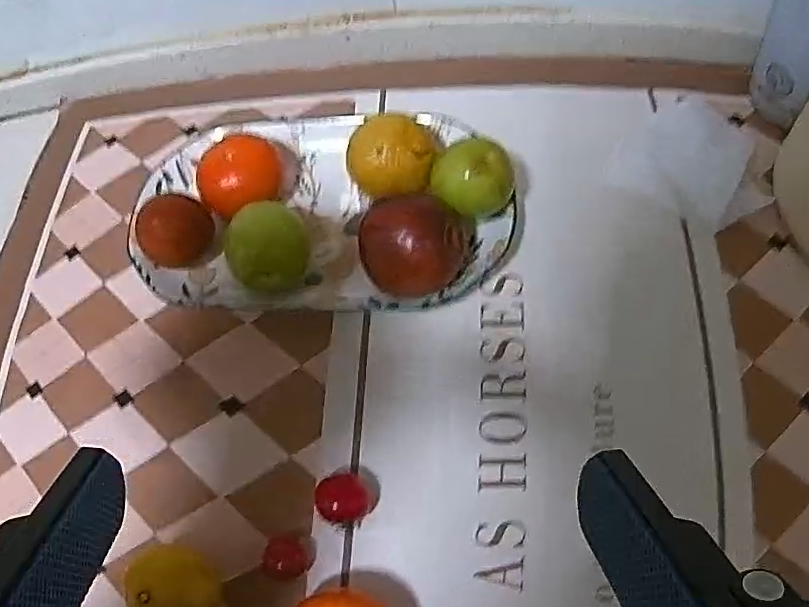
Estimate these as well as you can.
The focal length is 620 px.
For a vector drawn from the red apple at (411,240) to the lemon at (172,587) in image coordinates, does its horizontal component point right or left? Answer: left
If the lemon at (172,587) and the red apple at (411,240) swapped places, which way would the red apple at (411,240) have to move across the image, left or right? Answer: left
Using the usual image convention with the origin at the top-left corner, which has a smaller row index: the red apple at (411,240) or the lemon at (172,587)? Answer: the red apple
